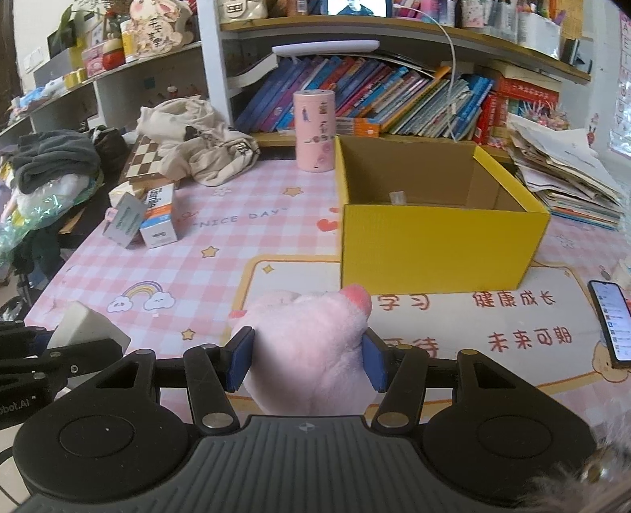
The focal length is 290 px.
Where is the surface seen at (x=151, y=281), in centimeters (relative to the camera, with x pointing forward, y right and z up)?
(37.2, -22.8, -3.4)

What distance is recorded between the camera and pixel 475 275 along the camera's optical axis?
1.050ft

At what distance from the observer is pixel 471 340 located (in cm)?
28.7

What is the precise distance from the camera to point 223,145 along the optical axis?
0.603m

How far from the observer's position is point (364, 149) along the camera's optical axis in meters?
0.441

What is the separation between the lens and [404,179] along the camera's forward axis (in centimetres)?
47.1

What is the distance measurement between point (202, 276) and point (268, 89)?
0.517 m

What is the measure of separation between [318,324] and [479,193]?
42.8 cm

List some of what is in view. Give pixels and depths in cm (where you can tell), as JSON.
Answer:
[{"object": "phone", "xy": [612, 322]}, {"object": "pink cylinder", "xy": [314, 129], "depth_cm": 54.9}, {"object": "pink plush toy", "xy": [310, 356], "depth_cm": 12.0}]

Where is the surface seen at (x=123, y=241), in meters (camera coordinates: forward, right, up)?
(0.404, -0.304, 0.025)

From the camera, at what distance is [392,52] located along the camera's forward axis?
57.1 centimetres

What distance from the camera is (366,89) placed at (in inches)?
24.72

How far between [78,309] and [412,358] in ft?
0.597

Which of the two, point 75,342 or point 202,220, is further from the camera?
point 202,220

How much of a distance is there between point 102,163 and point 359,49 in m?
0.638

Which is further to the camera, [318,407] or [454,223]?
[454,223]

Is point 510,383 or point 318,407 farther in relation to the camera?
point 318,407

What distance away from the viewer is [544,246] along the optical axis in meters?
0.407
